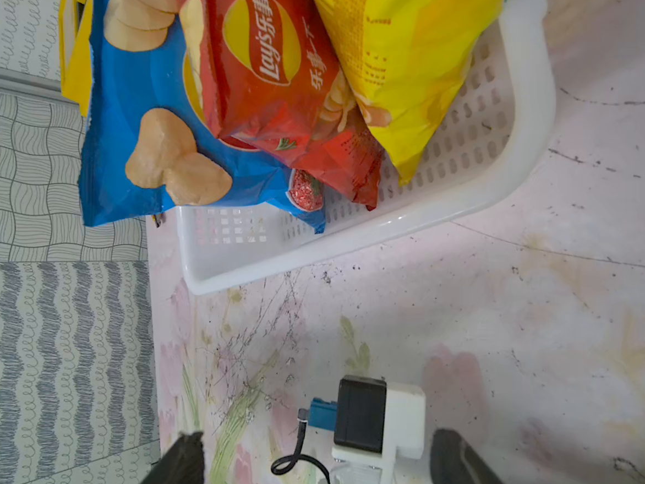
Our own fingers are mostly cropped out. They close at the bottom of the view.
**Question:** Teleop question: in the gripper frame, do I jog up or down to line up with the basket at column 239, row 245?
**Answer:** down

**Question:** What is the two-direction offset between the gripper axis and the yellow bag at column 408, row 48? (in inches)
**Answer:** right: 1.6 in, then up: 3.4 in

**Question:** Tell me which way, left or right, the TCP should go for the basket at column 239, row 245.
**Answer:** left

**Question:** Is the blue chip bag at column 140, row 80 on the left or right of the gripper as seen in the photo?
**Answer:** left

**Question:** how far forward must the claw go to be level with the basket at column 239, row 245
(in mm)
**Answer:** 300 mm

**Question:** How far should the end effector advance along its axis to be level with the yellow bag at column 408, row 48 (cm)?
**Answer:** 11.8 cm

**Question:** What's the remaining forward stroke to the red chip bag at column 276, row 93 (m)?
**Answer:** 0.110 m

